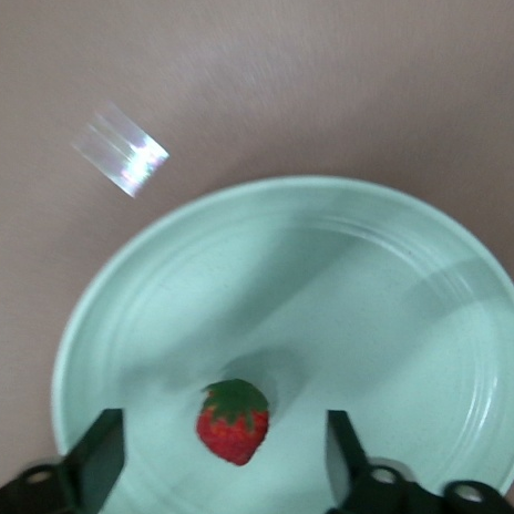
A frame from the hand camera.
Question: To bring the plate at pixel 336,293 to the small red strawberry at pixel 233,420, is the motion to the right or to the left in the image?
Answer: left

Question: Hey, can you tell me whether the small pale scrap is to the left of the gripper?
Answer: yes

Question: Would the gripper's fingertips be past the plate at pixel 336,293 after a 0.9 cm push forward?
Answer: no

